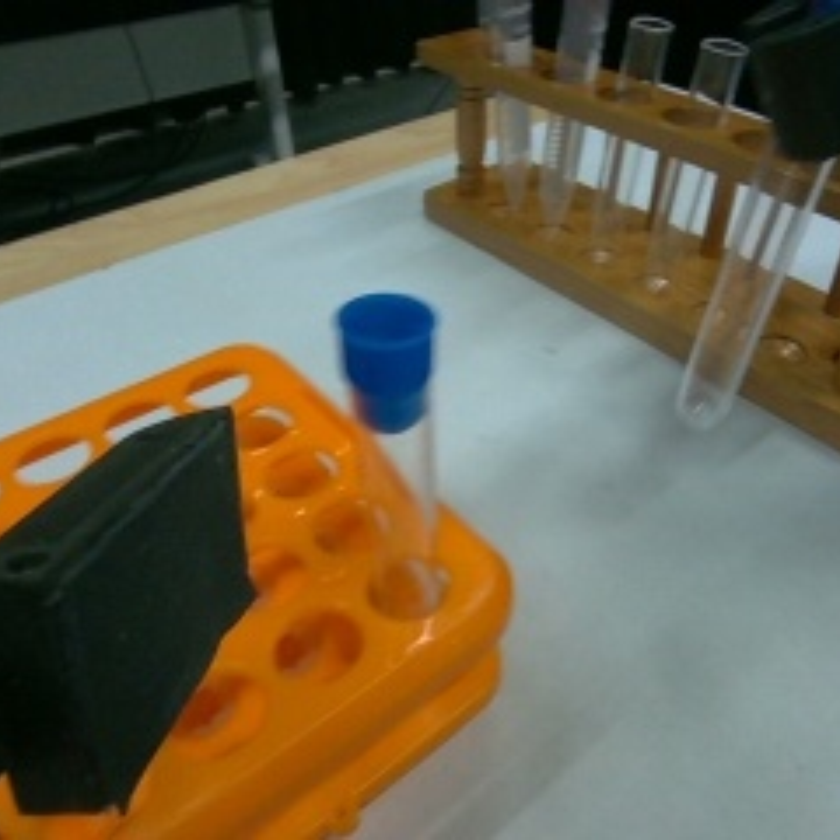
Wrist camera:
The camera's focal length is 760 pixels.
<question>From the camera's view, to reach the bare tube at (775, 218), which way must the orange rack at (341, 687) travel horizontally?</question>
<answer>right</answer>
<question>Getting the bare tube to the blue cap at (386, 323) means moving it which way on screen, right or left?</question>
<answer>left</answer>
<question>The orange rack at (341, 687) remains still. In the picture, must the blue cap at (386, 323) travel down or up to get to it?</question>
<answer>down</answer>
